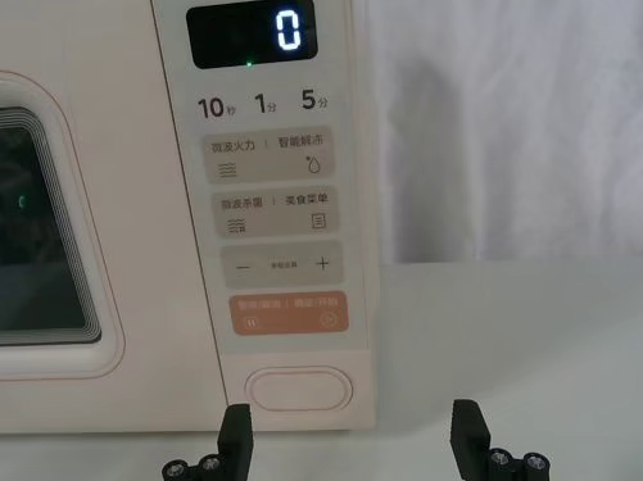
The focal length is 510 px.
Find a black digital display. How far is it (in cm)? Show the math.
Position in the image: (249, 31)
Opposite edges: (190, 39), (314, 26)
Size in pixels = √((314 - 190)² + (39 - 26)²) = 125 px
Physical size ≈ 5.1 cm
Depth = focal length × physical size / size in pixels = 510 × 5.1 / 125 = 20.8 cm
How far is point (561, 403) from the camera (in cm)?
30.6
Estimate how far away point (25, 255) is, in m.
0.259
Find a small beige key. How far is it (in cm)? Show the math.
Position in the image: (274, 159)
Opposite edges: (205, 159), (333, 151)
Size in pixels = √((333 - 205)² + (159 - 151)²) = 128 px
Physical size ≈ 5.7 cm
Depth = focal length × physical size / size in pixels = 510 × 5.7 / 128 = 22.7 cm
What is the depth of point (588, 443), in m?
0.276
